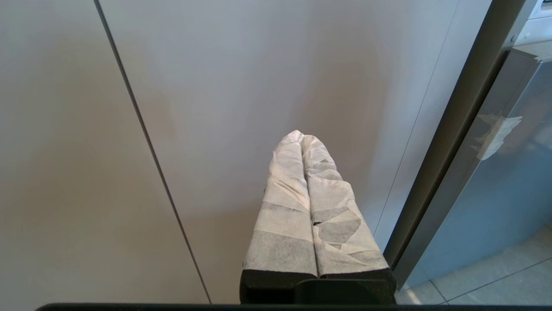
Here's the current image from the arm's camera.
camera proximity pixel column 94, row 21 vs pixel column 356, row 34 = pixel column 94, row 21
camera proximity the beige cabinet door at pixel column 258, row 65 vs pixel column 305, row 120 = beige cabinet door at pixel column 258, row 65
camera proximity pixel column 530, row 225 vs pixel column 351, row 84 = pixel column 351, row 84
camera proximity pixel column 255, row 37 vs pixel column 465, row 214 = pixel column 255, row 37
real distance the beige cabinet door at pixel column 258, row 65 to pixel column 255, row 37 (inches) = 1.3
